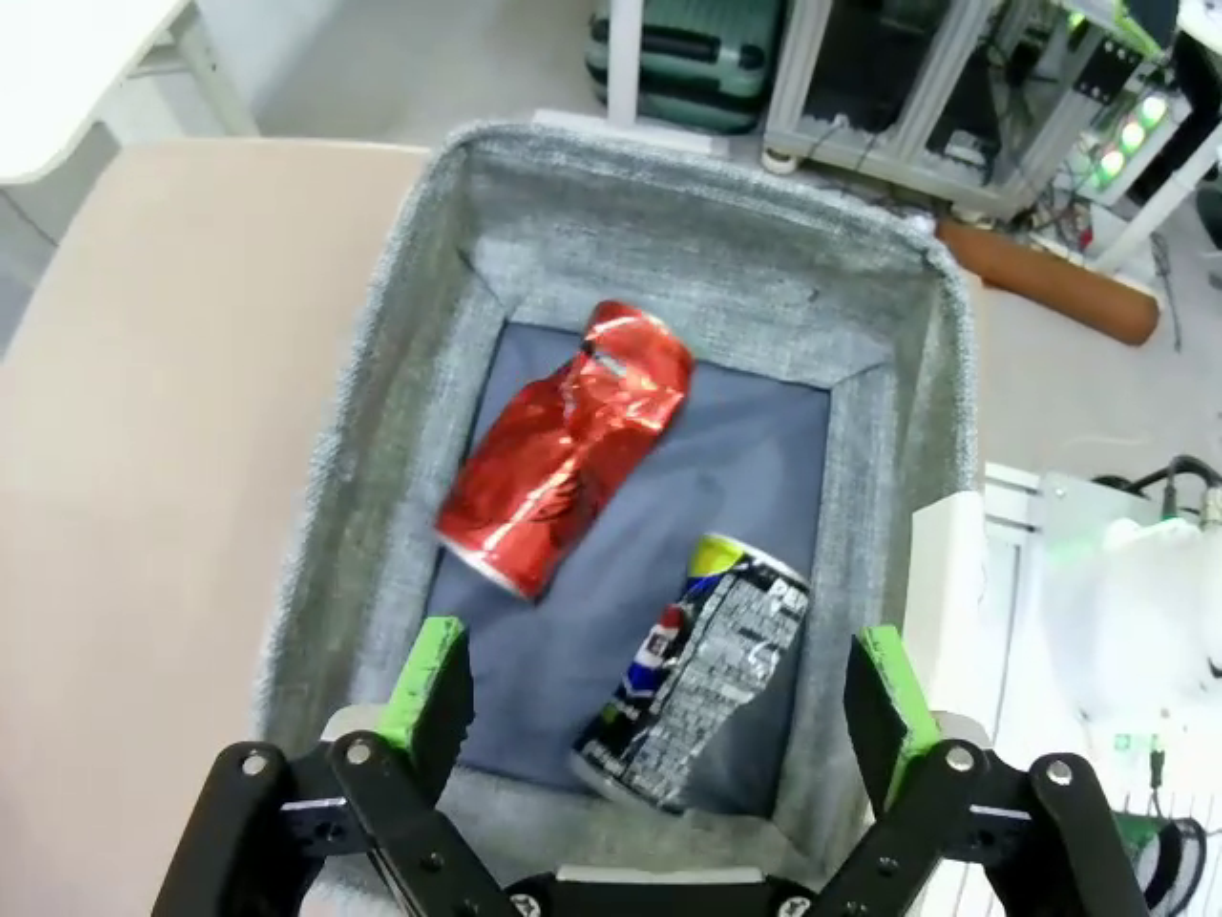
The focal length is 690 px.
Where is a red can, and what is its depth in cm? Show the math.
Position in the image: (579, 428)
Opposite edges: (473, 566), (659, 321)
Span in the image = sqrt((659 - 473)^2 + (566 - 321)^2) = 308 px
Actual span: about 12.3 cm
Distance = focal length * actual span / span in the image = 690 * 12.3 / 308 = 27.6 cm
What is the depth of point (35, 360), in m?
0.33
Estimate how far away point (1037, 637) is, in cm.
41.8
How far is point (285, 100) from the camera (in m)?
1.37
